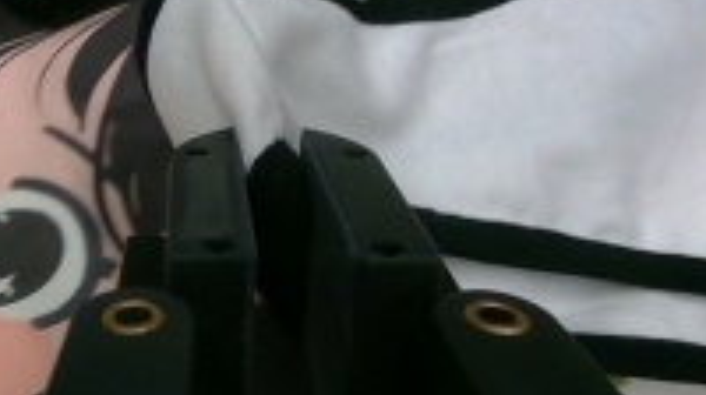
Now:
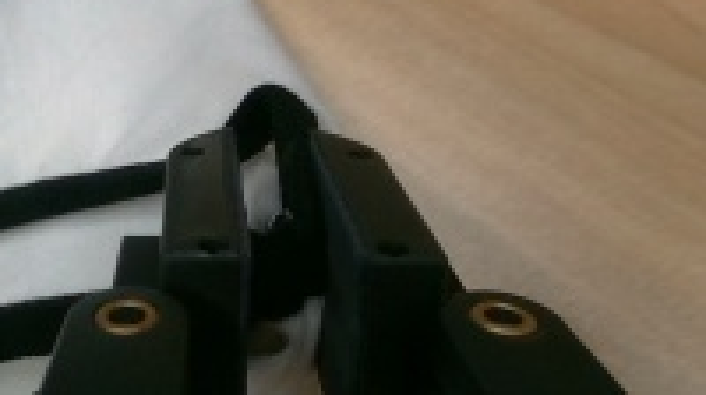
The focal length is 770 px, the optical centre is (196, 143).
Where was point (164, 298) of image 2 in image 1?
on the gripper
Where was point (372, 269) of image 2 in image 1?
on the gripper
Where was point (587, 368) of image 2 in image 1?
on the gripper
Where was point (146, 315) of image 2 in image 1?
on the gripper
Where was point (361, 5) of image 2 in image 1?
out of view
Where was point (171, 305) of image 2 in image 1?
on the gripper
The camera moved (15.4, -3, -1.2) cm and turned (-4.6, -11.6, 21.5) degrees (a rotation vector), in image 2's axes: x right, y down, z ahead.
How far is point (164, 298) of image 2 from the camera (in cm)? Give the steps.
Match in image 1: it moves with the camera, so can't triangulate
Depth by eye ≈ 7.2 cm
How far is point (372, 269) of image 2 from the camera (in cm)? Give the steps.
Match in image 1: it moves with the camera, so can't triangulate
Depth by eye ≈ 7.2 cm
